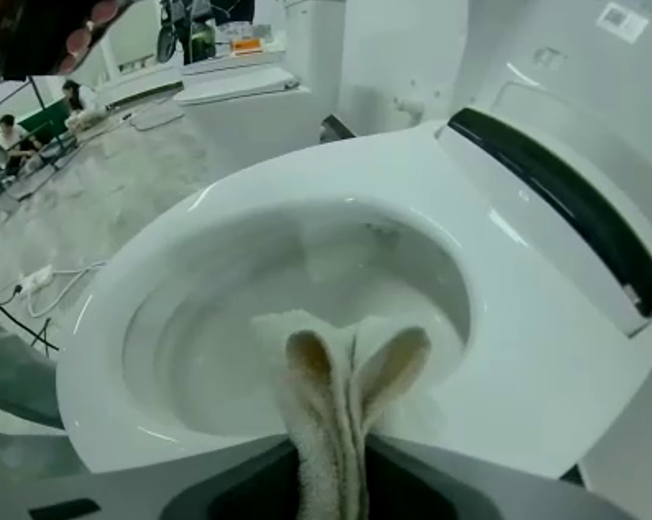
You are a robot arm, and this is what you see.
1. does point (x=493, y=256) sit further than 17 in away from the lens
Nope.
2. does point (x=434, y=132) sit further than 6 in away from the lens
Yep.
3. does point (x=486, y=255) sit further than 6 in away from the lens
Yep.
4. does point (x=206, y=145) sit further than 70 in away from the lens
Nope.
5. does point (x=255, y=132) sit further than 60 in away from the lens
Nope.
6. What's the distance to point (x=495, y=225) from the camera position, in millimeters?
209 mm.
